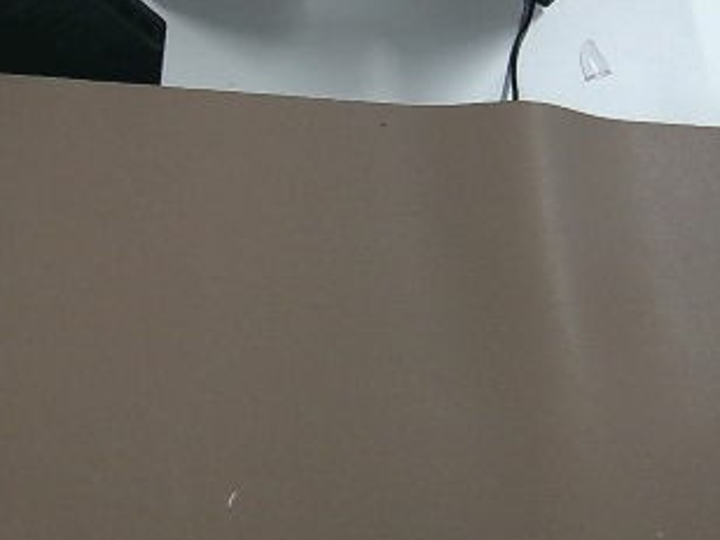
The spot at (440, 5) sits 71 cm from the camera.
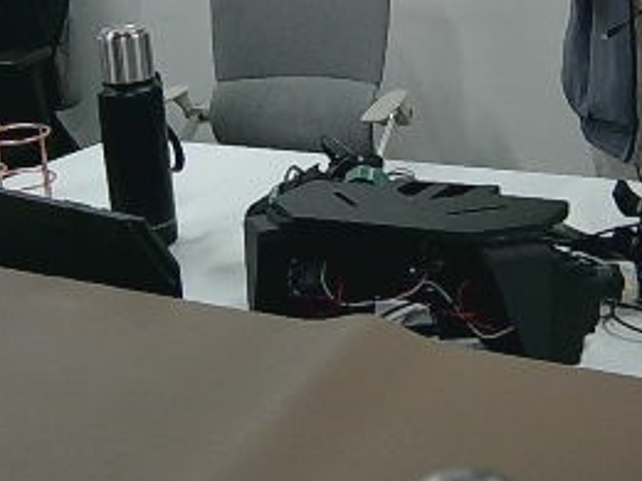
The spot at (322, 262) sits 100 cm from the camera.
